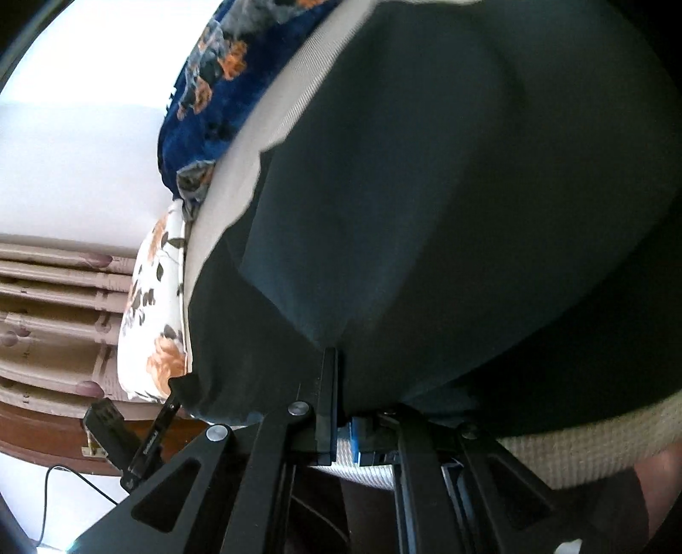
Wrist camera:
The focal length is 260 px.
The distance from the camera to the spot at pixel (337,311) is 14.3cm.
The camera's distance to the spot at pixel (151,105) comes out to 39.7cm.
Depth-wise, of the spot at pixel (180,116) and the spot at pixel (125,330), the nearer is the spot at pixel (180,116).
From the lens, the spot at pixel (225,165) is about 45.6cm away.
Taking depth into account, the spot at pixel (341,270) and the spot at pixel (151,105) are 68.5cm apart.
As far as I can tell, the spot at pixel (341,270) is 14.6cm from the camera.
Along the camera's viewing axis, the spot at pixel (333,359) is 11.2cm out.
